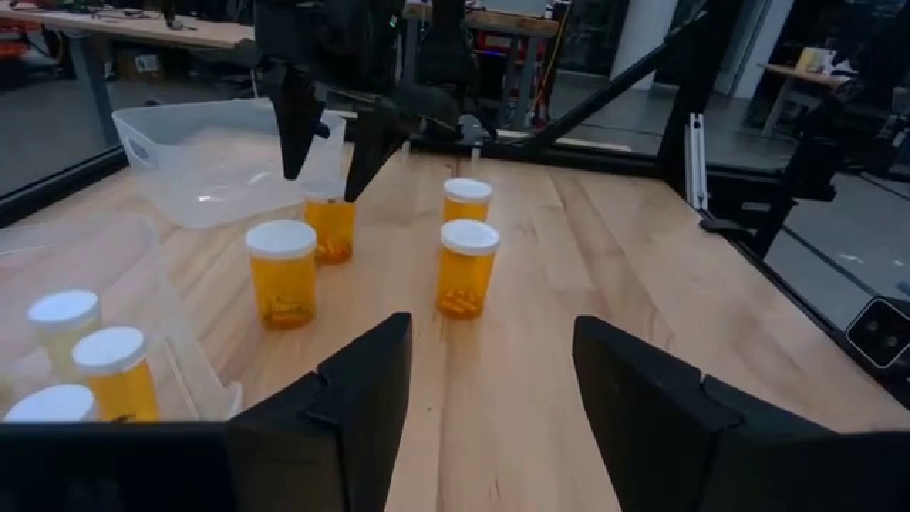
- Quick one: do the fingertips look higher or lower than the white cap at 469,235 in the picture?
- lower
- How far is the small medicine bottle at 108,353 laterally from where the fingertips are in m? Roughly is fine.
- left: 0.17 meters
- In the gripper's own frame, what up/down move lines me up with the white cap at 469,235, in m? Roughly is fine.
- down: 0.04 meters
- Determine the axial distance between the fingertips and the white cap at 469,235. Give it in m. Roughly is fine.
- 0.23 meters
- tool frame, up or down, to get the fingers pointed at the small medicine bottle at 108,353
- down
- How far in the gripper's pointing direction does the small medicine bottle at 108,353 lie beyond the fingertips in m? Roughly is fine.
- 0.08 meters
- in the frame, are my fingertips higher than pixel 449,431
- yes
